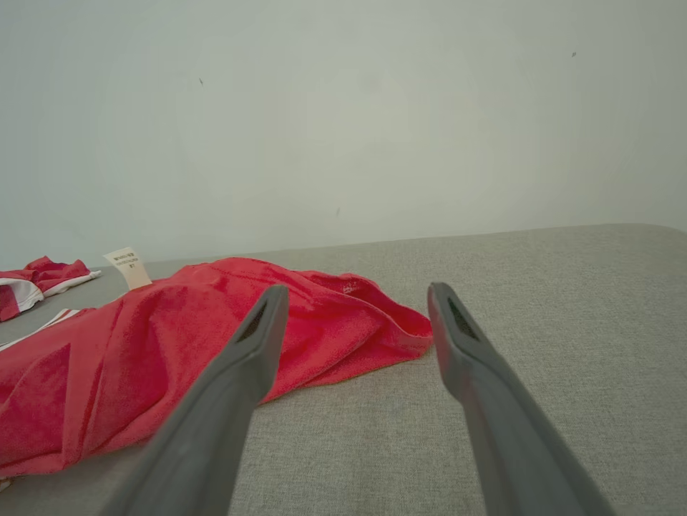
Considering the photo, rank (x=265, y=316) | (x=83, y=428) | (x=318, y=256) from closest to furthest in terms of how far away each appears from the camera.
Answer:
(x=265, y=316), (x=83, y=428), (x=318, y=256)

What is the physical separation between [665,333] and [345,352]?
0.241 metres

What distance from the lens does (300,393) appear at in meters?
0.255

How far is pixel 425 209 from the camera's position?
625 millimetres

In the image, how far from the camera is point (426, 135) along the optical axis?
1.894 ft

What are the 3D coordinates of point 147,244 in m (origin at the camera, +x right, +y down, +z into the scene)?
(-0.413, -0.027, 0.779)

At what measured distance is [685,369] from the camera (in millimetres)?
206

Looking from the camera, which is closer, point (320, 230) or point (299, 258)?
point (299, 258)

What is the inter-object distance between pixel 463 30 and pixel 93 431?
2.037ft

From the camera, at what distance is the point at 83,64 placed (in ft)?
2.148

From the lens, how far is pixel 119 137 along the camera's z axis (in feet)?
2.279

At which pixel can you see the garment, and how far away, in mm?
[127, 357], 238 mm

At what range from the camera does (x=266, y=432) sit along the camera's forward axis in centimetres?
23.3

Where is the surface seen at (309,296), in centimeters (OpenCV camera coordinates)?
(-2.5, 2.8, 25.9)

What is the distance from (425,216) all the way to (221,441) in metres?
0.596

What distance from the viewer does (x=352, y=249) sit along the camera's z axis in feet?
1.570

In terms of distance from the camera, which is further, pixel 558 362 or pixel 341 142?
pixel 341 142

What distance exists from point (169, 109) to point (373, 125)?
0.361m
